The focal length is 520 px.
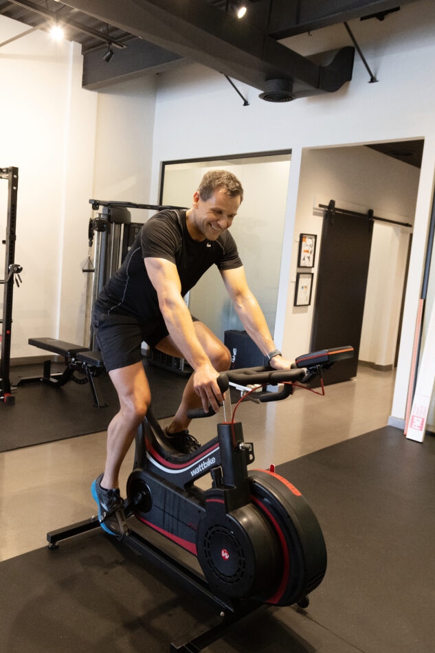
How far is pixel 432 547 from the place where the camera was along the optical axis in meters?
2.67

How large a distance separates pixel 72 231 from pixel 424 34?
13.2ft

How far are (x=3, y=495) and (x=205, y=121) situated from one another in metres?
4.79

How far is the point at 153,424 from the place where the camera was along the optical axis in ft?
7.60

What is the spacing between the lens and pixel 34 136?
5543 millimetres

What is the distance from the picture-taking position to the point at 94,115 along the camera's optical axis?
237 inches

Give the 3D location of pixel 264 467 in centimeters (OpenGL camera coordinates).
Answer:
(31, -92, -343)

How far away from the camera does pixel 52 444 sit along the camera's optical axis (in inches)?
138

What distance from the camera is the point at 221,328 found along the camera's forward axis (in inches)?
247

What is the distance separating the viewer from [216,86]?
19.3ft

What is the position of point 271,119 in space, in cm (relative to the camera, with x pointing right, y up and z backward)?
(57, 218, -539)

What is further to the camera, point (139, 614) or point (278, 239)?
point (278, 239)

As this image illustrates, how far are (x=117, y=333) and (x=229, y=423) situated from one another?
0.68 m

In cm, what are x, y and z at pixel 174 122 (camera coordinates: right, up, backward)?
(-54, 259, -644)

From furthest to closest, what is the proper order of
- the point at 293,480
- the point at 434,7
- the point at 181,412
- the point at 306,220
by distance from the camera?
the point at 306,220 > the point at 434,7 > the point at 293,480 > the point at 181,412

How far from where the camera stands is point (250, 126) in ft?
18.3

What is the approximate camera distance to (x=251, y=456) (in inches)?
75.1

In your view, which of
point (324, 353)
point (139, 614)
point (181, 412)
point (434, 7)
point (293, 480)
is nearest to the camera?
point (324, 353)

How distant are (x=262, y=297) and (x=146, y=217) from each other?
2.02 m

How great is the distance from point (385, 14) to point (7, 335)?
436cm

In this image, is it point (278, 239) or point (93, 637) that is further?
point (278, 239)

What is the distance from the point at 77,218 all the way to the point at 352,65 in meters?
3.34

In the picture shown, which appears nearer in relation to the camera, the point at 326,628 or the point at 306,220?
the point at 326,628
